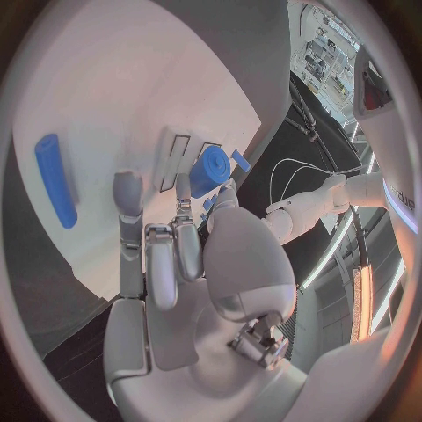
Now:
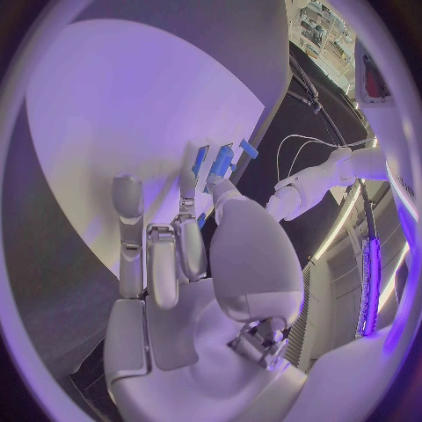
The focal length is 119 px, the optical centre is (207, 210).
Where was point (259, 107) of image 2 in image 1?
[256, 122]
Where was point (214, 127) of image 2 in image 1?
[200, 122]
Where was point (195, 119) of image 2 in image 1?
[176, 101]
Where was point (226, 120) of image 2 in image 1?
[216, 119]
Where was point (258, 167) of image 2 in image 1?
[250, 189]
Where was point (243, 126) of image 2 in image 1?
[237, 136]
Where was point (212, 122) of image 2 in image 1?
[198, 114]
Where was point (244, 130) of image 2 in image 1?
[239, 142]
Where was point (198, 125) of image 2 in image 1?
[179, 110]
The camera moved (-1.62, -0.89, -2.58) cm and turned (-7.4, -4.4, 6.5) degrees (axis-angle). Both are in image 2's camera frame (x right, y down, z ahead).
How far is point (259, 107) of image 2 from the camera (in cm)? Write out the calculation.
Same point in image 1: (256, 122)
Lens distortion: too large to triangulate
Estimated depth ~ 22.1 cm
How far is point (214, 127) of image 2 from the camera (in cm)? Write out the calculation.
Same point in image 1: (200, 122)
Lens distortion: too large to triangulate
Estimated depth ~ 12.8 cm
